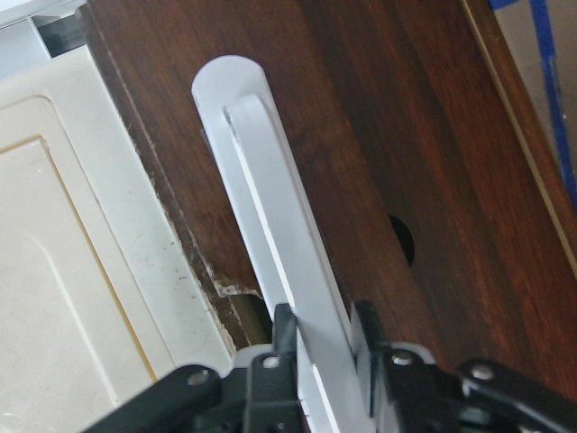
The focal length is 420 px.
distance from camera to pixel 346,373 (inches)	5.7
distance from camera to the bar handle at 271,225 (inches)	5.6
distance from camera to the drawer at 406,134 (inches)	8.9
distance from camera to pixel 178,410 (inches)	3.7
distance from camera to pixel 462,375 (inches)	4.1
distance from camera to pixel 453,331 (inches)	9.0
